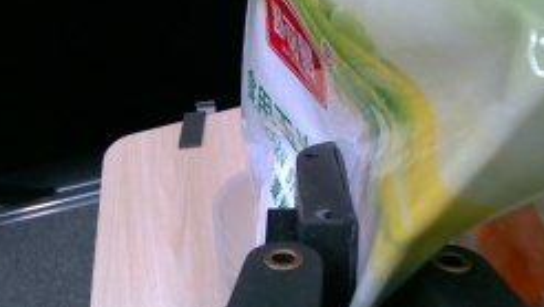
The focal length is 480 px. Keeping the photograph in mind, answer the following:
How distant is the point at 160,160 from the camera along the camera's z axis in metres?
0.442

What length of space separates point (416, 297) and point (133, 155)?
0.413m

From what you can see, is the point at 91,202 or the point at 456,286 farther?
the point at 91,202

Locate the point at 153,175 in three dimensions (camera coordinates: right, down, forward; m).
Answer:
(-0.104, 0.020, 0.432)

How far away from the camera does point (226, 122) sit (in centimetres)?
45.9

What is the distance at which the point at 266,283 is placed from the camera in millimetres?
66

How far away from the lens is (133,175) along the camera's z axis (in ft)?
1.430

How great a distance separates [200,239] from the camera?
37.9cm

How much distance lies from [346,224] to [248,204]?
0.230 metres

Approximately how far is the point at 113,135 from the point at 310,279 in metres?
1.103

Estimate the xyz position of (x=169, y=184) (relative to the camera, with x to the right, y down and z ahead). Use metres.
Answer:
(-0.088, 0.027, 0.421)

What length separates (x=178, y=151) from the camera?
1.461 feet

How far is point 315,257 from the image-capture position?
2.81 inches

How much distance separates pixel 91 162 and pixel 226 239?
1.080 meters

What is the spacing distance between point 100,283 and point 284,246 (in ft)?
1.095

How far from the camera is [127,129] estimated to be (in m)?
1.094

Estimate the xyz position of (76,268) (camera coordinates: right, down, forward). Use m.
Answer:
(-0.463, 0.273, 1.162)

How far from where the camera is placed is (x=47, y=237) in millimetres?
1239

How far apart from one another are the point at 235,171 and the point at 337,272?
33.9 centimetres
